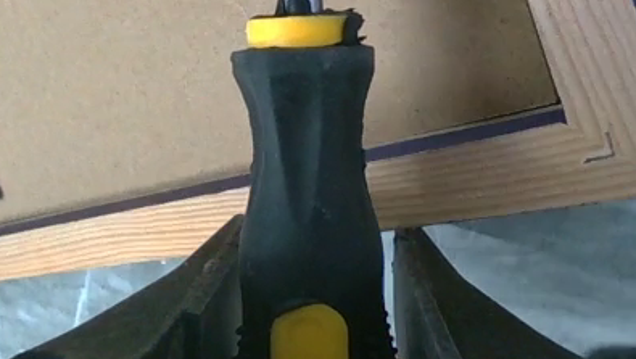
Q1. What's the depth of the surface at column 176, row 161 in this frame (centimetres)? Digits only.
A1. 18.2

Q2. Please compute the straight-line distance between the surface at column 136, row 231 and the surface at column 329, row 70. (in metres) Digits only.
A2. 0.096

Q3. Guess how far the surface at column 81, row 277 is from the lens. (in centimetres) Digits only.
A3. 24.1

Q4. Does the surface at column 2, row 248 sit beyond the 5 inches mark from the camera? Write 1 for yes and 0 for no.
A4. 1

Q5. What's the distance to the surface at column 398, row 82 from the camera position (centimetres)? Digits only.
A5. 14.2

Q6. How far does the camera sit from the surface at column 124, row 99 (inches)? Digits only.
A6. 7.1

